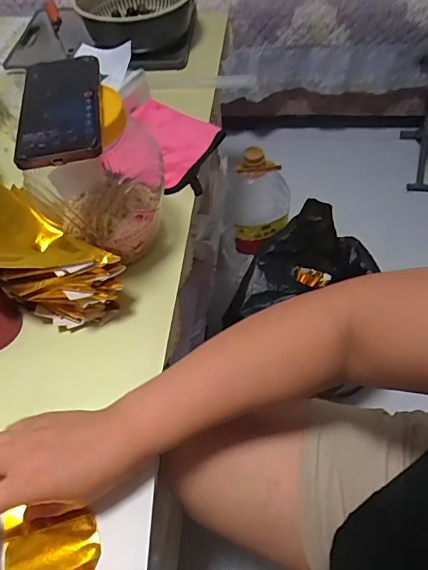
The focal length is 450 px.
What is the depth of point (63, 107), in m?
0.423
